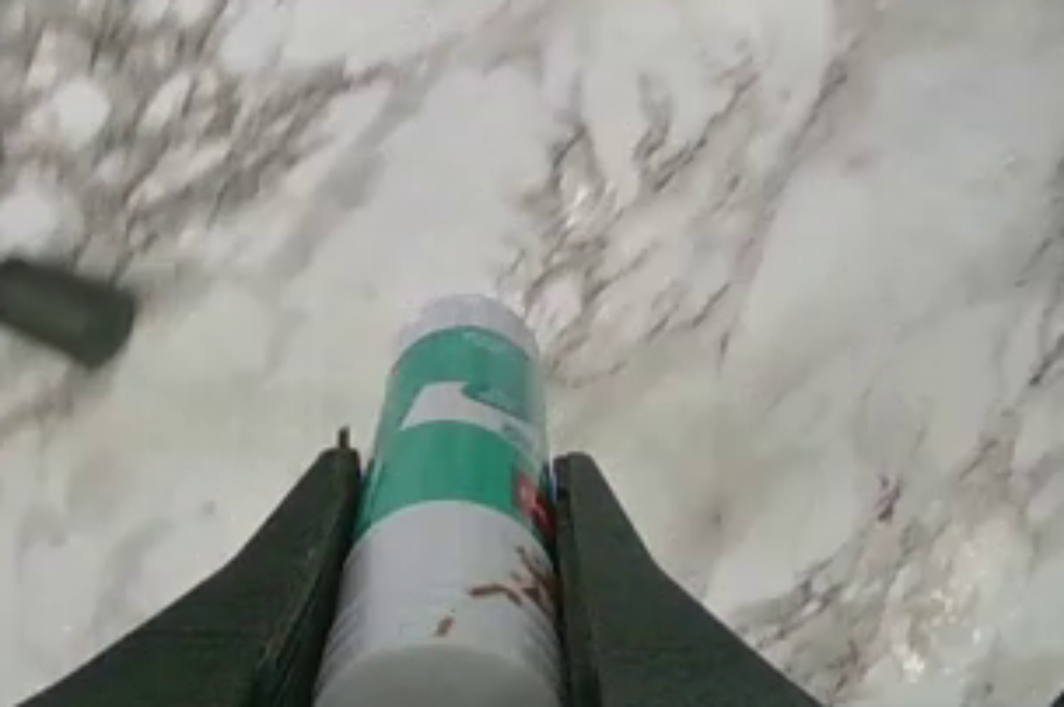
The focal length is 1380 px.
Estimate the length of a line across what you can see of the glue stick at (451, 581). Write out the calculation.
Real size ≈ 1.6 cm
Opposite edges: (344, 581), (554, 581)
Size in pixels = 554 - 344 = 210 px
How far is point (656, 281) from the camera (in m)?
0.428
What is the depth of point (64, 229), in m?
0.459
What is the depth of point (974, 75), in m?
0.414
